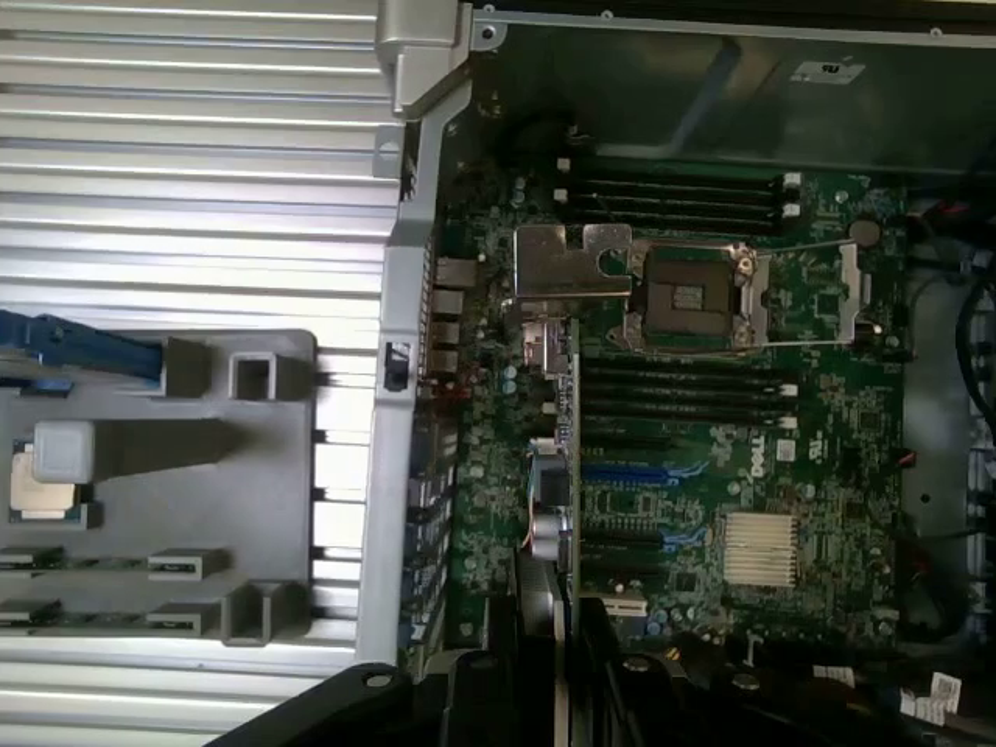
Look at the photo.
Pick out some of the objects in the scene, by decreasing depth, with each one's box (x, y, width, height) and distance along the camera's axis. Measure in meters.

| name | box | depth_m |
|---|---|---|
| grey plastic tray | [0, 331, 316, 312] | 0.410 |
| blue plastic part | [0, 377, 73, 20] | 0.405 |
| metal cpu socket | [644, 260, 92, 76] | 0.399 |
| black cable | [906, 257, 81, 25] | 0.399 |
| blue plastic part | [580, 461, 128, 26] | 0.391 |
| green motherboard | [436, 173, 471, 474] | 0.390 |
| blue plastic part | [660, 528, 47, 24] | 0.387 |
| silver heatsink | [724, 512, 73, 75] | 0.387 |
| black cable | [862, 501, 128, 142] | 0.385 |
| black cable | [956, 261, 40, 178] | 0.352 |
| blue plastic part | [0, 311, 163, 75] | 0.286 |

